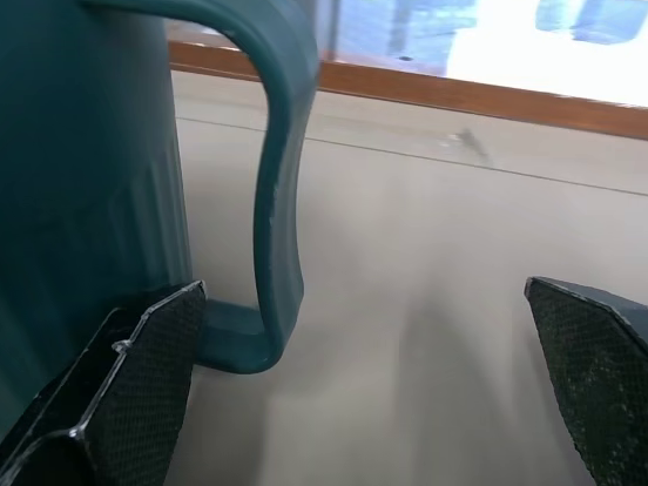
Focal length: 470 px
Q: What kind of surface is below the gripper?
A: A smooth, pale off-white surface
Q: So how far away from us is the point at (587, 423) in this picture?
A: Roughly 7.8 cm
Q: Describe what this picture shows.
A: A dark teal container with a curved handle stands on a pale surface beside the dark, textured fingers of an open gripper, with a brown strip and a bright area behind.
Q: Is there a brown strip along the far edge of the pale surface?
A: Yes, there is
